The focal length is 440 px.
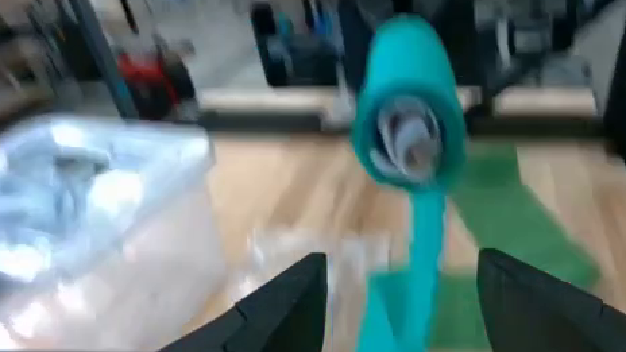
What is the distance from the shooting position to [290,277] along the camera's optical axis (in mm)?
88

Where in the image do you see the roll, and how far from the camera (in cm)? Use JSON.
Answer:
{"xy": [405, 101], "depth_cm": 11.0}

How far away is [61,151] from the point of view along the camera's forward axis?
1.510 ft

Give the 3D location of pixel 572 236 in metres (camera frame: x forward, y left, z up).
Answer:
(0.456, -0.289, -0.067)

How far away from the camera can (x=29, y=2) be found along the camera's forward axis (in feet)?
8.04

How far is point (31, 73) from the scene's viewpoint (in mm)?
2498

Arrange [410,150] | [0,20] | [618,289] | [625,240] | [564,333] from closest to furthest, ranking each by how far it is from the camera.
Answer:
[564,333] < [410,150] < [618,289] < [625,240] < [0,20]

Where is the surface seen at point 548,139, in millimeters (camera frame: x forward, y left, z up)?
(622, -351, 55)

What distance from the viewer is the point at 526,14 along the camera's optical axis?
0.23 m

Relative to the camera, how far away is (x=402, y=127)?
11.0cm

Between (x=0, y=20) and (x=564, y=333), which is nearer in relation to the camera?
(x=564, y=333)

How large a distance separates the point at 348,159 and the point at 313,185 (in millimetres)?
80

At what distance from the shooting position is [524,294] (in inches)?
2.92

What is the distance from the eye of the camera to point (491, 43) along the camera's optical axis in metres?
0.24

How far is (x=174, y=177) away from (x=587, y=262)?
41.0cm

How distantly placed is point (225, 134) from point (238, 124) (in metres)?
0.03

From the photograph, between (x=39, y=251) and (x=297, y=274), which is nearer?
(x=297, y=274)

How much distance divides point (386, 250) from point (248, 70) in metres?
3.20
